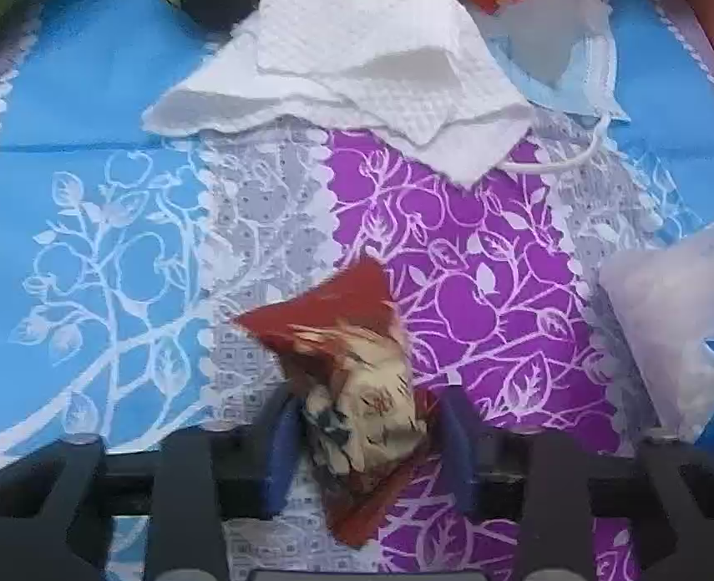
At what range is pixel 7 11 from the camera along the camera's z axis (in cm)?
22.1

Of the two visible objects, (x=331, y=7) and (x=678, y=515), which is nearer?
(x=678, y=515)

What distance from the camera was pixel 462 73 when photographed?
209mm

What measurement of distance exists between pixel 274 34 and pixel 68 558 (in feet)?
0.634

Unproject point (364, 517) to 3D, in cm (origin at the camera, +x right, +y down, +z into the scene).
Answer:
(0.2, 5.4, 14.3)

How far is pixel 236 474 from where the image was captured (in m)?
0.097

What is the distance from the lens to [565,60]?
0.834 ft

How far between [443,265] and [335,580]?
0.454ft

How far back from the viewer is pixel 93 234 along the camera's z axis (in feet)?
0.595

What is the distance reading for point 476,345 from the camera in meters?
0.181

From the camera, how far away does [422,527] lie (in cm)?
15.3

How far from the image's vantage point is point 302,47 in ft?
0.693

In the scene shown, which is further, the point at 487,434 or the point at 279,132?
the point at 279,132

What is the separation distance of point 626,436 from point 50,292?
0.176 meters

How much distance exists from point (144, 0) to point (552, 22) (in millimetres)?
183

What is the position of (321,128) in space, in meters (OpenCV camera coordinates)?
(-0.012, -0.056, 0.211)

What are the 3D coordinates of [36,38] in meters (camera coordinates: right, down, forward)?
(-0.132, -0.101, 0.216)

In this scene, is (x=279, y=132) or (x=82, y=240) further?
(x=279, y=132)

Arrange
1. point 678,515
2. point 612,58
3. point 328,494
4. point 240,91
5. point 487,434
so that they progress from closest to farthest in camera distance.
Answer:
point 678,515
point 487,434
point 328,494
point 240,91
point 612,58

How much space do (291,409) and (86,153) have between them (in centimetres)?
12.3

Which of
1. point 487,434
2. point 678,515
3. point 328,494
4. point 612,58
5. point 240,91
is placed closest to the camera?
point 678,515

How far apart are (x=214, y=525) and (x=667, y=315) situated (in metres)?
0.110

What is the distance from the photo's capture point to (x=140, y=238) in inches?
7.23
